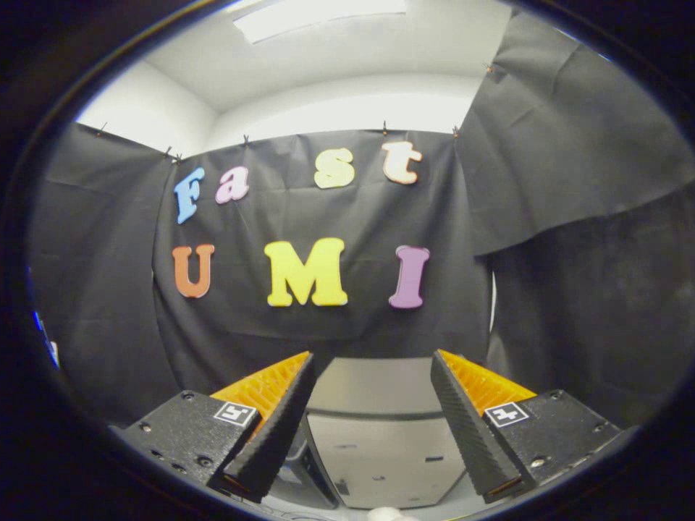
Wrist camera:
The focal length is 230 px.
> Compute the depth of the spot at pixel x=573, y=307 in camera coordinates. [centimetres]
36.9
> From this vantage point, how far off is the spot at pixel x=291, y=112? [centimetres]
117.1
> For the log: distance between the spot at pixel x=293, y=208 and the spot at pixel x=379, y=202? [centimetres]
37.8
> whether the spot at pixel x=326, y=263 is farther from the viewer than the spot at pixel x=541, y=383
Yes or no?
yes
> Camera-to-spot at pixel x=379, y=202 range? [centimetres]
95.4
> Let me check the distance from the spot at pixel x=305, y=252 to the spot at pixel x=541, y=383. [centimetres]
108.7
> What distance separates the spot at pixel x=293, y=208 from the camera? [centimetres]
99.4
